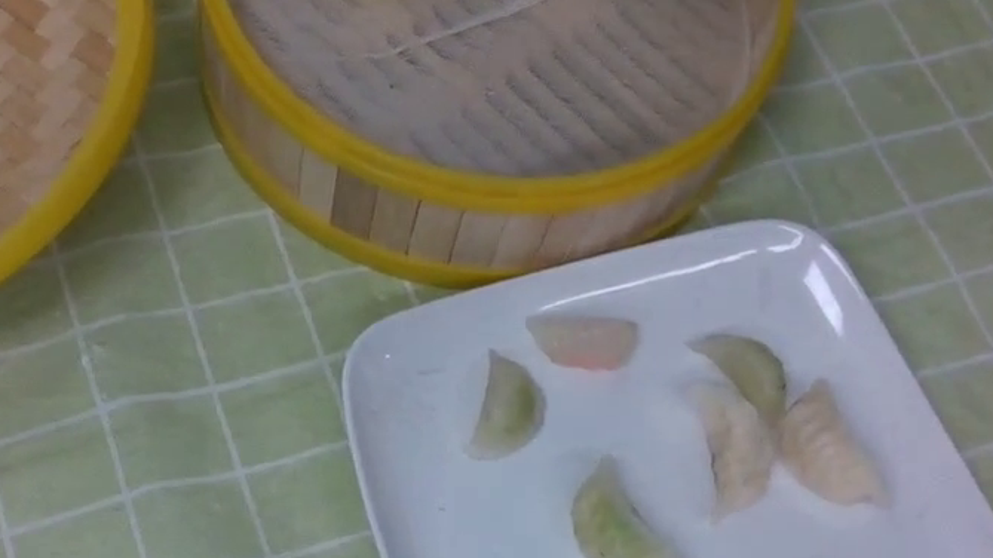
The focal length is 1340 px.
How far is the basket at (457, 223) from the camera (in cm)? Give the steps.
Actual span ≈ 23.3 cm
Edge pixels: (203, 68), (760, 102)
Apparent span = sqrt((760 - 203)^2 + (102 - 68)^2) = 558 px
Distance = focal length * actual span / apparent span = 1340 * 23.3 / 558 = 56.0 cm
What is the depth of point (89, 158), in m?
0.499
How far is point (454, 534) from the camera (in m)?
0.526
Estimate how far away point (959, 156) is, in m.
0.640
